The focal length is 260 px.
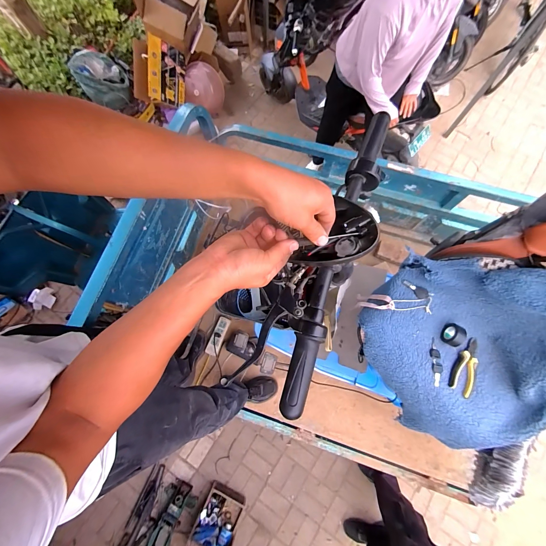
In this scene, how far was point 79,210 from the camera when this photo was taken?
5.337ft

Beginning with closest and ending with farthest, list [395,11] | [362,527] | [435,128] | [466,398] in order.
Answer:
[466,398] < [395,11] < [362,527] < [435,128]

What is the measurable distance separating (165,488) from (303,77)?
288.4 cm

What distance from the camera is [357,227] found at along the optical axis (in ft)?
1.145

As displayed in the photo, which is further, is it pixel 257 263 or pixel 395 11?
pixel 395 11

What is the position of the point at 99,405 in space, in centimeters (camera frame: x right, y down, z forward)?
(-18.7, 14.3, 27.6)

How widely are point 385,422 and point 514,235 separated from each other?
3.120ft

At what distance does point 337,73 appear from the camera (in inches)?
54.15

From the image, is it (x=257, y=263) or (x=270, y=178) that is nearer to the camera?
(x=270, y=178)

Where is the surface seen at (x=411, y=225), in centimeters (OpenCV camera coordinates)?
(68.3, -23.6, 126.2)

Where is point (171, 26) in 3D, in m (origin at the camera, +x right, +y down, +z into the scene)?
(-0.746, -1.808, 1.874)

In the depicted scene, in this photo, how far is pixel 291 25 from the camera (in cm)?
140.9

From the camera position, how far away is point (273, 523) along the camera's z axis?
1.477 metres

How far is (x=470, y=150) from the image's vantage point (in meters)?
2.071

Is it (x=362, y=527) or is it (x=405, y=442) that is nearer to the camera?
(x=405, y=442)

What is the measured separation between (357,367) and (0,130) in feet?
3.624

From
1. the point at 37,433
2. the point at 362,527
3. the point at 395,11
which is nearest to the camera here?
the point at 37,433

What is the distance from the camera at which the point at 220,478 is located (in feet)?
5.068

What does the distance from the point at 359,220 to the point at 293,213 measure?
0.114 m

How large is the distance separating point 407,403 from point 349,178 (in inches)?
24.81

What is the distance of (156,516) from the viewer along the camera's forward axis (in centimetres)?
147.4

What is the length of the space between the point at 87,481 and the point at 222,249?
0.443 metres

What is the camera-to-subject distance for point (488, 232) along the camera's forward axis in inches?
23.36
